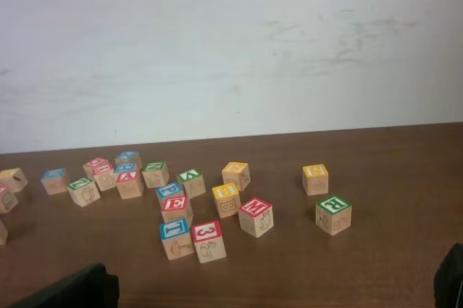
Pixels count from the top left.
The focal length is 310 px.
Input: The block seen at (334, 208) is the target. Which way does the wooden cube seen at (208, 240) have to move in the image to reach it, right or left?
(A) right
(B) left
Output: (A) right
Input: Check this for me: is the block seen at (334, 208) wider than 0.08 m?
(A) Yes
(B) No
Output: (B) No
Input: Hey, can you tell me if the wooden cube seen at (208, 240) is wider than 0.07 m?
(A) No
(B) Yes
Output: (A) No
